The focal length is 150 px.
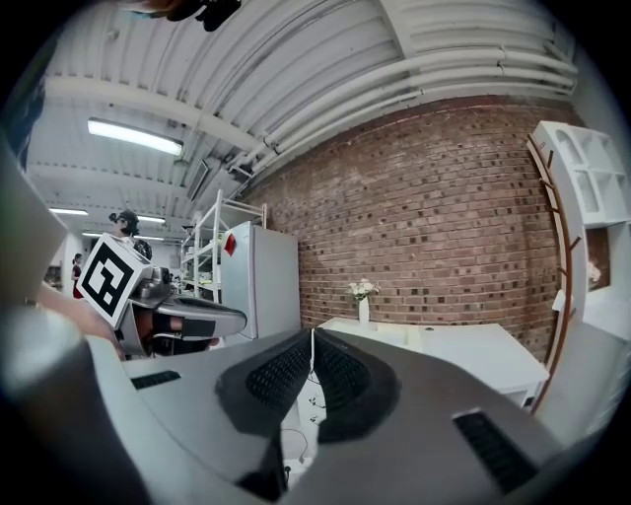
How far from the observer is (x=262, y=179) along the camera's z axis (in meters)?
2.01

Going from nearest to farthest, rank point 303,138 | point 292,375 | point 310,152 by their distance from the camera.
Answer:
1. point 292,375
2. point 303,138
3. point 310,152

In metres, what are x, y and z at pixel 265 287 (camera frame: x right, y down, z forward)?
(-0.366, 0.254, 1.054)

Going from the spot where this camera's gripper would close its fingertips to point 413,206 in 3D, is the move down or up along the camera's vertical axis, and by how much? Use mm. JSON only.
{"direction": "up", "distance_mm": 383}

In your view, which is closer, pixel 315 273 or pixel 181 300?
pixel 181 300

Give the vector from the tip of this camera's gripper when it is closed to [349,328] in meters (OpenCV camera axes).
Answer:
(0.233, 0.448, 0.804)

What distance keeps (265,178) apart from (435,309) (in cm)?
240.1

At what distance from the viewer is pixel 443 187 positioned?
31.31 inches

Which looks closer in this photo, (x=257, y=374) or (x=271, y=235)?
(x=257, y=374)

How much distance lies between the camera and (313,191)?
1441 millimetres

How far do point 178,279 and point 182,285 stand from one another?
58.2 cm

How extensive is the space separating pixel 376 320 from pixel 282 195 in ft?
5.31

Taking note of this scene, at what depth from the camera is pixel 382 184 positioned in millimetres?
1055

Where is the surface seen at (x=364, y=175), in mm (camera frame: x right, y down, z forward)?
(413, -659, 1141)

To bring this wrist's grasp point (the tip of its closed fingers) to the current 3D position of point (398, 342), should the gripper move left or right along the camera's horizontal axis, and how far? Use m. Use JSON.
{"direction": "right", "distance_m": 0.439}

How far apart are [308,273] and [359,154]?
120.7 centimetres

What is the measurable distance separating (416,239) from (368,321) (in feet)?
2.19

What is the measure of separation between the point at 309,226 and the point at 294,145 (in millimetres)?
899

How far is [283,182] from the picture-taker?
1.72 metres

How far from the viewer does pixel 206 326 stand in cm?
13.4

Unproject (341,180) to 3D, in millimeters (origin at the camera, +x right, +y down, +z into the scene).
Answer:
(239, -665, 1264)

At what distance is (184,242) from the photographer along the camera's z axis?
8.356ft

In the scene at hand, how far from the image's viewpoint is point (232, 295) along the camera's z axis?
1063 millimetres

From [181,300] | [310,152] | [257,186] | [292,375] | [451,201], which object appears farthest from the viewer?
[257,186]

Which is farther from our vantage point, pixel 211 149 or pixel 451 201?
pixel 211 149

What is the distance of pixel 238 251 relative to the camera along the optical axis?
1.03 meters

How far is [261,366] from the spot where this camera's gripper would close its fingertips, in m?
0.05
